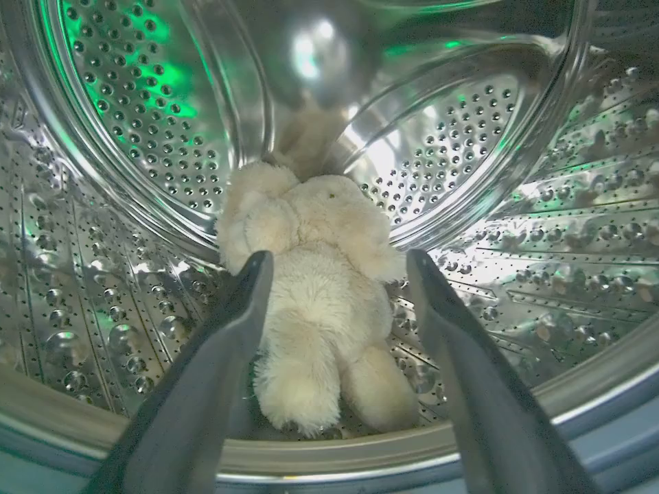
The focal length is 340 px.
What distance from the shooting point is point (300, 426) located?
19.1 centimetres

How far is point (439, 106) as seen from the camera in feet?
1.15

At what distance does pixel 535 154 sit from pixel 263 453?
0.38 m

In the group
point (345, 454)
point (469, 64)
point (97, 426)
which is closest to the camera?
point (97, 426)

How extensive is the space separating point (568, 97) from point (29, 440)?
468mm

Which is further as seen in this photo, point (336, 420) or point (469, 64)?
point (469, 64)

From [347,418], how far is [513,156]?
32.7 centimetres

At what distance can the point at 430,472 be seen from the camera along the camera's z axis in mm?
157

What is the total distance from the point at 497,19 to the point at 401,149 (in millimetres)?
151

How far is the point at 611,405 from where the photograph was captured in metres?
0.14

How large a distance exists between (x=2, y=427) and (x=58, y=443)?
1.8 centimetres

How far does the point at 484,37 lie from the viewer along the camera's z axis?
12.46 inches

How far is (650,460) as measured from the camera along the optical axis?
0.389ft

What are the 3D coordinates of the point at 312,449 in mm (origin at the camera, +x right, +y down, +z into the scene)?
(-9, 101, 169)

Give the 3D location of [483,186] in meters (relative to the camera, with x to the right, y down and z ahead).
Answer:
(0.176, -0.070, 0.378)

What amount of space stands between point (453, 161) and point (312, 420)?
307mm

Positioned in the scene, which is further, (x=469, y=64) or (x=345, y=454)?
(x=469, y=64)

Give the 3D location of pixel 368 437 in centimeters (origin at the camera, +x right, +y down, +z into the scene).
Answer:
(2.1, 10.2, 18.0)

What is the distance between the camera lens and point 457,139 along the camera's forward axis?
0.36 m

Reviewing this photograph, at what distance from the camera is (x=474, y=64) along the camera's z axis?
0.33 m

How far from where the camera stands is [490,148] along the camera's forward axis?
0.37 meters

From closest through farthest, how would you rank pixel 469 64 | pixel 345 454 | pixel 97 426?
pixel 97 426
pixel 345 454
pixel 469 64
